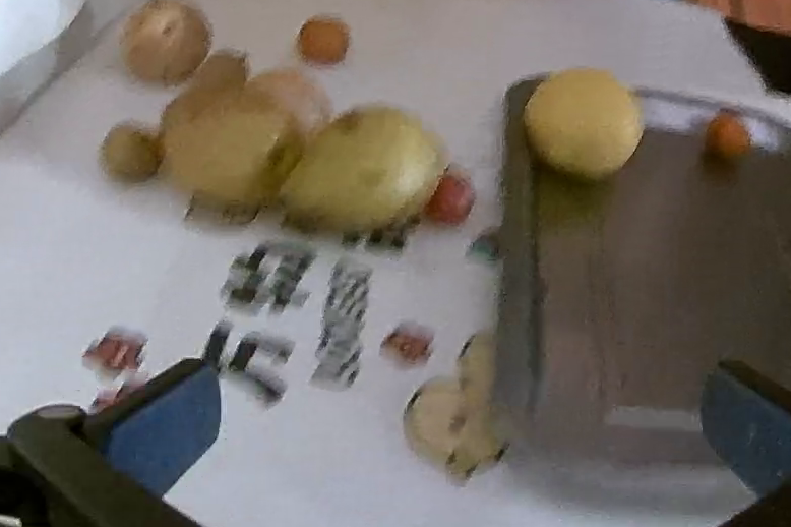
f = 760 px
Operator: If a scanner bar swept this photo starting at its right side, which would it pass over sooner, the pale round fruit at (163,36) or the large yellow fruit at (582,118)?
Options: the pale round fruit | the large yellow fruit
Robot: the large yellow fruit
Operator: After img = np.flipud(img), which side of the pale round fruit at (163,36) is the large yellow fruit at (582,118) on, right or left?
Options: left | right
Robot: right
